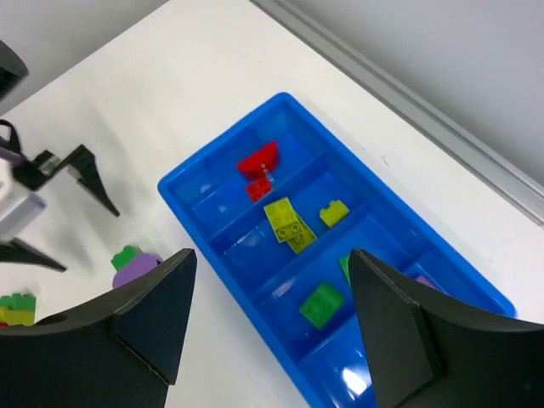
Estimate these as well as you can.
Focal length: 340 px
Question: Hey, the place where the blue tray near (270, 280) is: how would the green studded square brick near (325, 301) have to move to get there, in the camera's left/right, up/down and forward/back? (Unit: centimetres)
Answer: left: 6.2 cm, then up: 2.8 cm, then back: 2.0 cm

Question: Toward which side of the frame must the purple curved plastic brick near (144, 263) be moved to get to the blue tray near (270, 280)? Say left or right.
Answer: right

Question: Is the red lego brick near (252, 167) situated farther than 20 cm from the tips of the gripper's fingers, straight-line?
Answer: yep

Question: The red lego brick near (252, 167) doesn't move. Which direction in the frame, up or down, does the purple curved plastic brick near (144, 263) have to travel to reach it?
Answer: up

